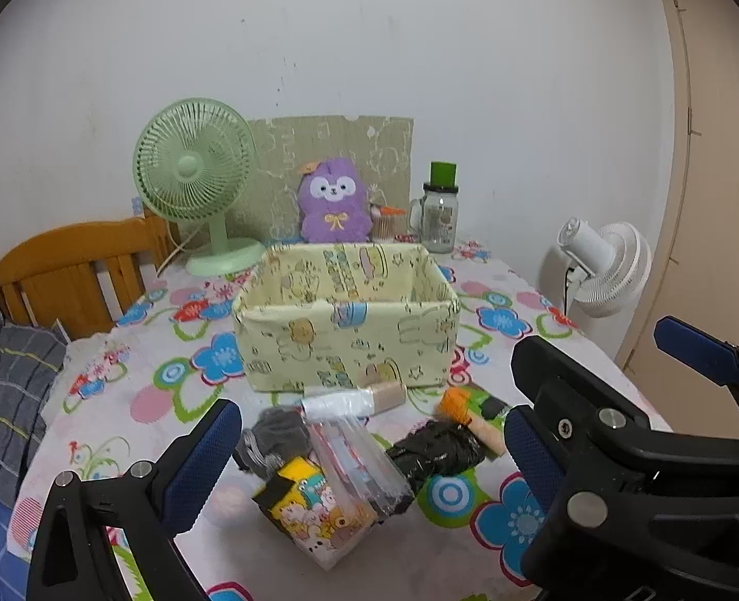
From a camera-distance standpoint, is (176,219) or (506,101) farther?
(506,101)

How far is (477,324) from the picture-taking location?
0.41 meters

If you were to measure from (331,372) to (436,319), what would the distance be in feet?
0.34

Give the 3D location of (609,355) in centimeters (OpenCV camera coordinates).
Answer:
(110.7, 24.2, 114.8)

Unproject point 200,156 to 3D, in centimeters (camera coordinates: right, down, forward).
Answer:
(-25.7, -22.1, 40.1)

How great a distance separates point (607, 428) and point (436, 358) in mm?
238

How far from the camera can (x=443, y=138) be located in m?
0.66

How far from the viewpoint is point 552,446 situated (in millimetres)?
62

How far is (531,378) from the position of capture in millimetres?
87

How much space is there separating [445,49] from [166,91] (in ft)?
2.10

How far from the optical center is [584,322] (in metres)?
1.03

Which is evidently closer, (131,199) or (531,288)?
(531,288)

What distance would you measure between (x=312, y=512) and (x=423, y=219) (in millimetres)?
560

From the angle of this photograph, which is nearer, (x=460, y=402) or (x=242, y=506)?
(x=242, y=506)

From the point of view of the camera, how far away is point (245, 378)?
0.31 meters

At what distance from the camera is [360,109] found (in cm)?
60.7

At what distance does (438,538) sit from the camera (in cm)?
17.0

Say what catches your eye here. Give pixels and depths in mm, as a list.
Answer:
- green lid (444, 174): 574 mm
- crumpled black plastic bag (437, 452): 201 mm
- pale yellow fabric storage box (346, 332): 259 mm
- yellow cartoon tissue pack (315, 514): 166 mm
- purple plush toy (334, 200): 590 mm
- green desk fan (194, 182): 420 mm
